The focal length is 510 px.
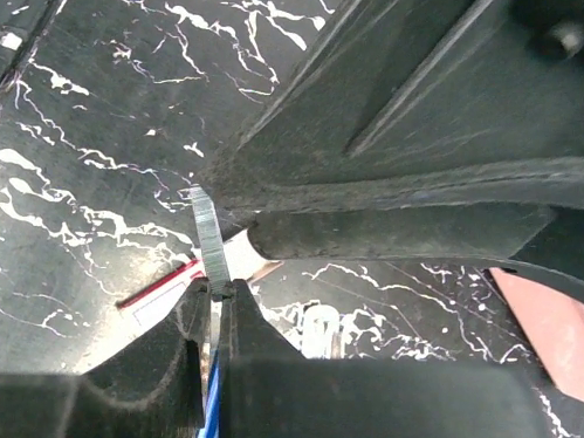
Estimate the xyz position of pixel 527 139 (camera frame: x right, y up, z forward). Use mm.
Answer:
(47, 16, 107)

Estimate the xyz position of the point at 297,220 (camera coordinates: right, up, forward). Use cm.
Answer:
(0.1, -0.1, 16.2)

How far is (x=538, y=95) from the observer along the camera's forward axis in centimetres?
10.7

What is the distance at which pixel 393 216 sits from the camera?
0.514 feet

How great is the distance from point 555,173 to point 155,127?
1.058 feet

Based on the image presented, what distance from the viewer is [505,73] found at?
109 millimetres

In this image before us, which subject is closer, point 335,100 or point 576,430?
point 335,100

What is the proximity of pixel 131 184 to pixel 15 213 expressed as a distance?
0.082m

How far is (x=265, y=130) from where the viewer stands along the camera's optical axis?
118 millimetres

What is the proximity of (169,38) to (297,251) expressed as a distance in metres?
0.285

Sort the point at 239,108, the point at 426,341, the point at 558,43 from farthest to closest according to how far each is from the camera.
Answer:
the point at 426,341
the point at 239,108
the point at 558,43

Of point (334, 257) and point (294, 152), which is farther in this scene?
point (334, 257)

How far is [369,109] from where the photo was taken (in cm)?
11.4

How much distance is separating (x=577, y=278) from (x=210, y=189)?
0.104 m

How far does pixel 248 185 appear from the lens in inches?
4.60

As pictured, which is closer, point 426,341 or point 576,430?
point 426,341

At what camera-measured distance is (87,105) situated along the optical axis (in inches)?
13.95

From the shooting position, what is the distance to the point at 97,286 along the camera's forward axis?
35.0 centimetres

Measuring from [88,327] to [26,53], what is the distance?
0.197m

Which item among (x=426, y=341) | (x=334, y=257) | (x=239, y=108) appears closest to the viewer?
(x=334, y=257)

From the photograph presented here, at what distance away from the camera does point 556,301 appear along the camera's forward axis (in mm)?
439

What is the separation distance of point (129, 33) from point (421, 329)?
35.2 cm

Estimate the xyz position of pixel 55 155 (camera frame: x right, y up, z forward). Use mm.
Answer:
(-167, 45, 343)
